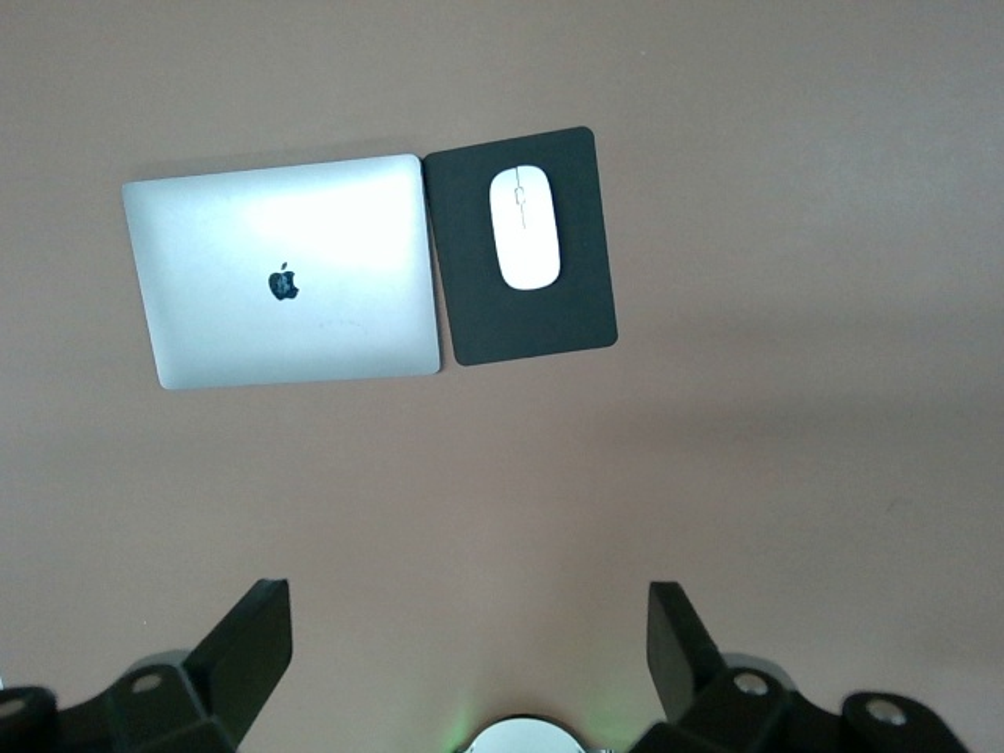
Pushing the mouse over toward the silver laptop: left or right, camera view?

Left.

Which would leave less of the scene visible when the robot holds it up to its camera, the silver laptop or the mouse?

The silver laptop.

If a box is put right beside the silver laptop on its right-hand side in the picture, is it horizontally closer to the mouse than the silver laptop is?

Yes.

